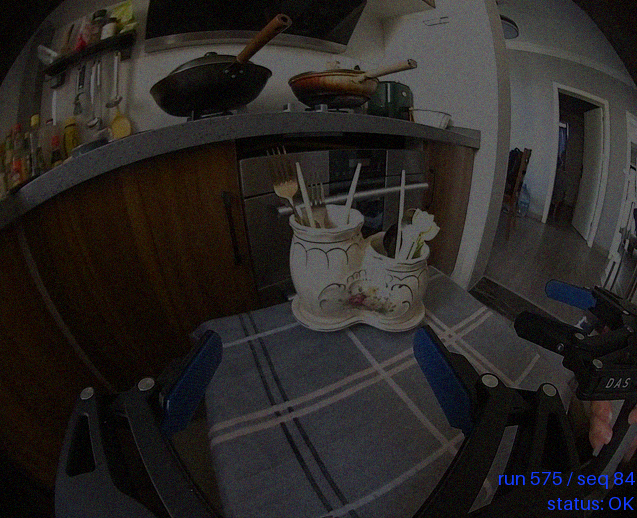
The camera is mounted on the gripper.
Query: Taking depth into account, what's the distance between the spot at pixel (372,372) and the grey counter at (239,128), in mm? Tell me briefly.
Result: About 416 mm, straight-line.
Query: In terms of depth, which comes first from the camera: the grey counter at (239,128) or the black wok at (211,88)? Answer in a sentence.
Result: The grey counter sits closer.
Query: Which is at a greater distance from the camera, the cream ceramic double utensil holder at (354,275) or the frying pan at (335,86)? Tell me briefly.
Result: Probably the frying pan.
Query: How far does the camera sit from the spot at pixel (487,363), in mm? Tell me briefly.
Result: 249 mm or so.
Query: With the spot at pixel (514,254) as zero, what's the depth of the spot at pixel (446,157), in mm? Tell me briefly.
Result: Roughly -777 mm.
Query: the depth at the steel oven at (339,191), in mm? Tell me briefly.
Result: Around 562 mm.
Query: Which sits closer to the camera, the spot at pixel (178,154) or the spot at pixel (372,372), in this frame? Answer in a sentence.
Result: The spot at pixel (372,372) is the nearer one.
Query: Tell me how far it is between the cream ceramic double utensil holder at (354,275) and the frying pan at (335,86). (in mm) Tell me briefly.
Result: Somewhere around 663 mm.
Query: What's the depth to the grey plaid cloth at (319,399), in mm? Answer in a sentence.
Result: It's 237 mm away.
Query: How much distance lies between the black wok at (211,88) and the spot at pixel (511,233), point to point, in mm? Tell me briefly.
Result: roughly 2573 mm
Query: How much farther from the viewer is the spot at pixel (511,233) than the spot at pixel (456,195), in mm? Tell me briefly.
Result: Around 948 mm, I think.
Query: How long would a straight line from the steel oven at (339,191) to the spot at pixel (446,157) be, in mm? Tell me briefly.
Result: Around 512 mm, point to point.
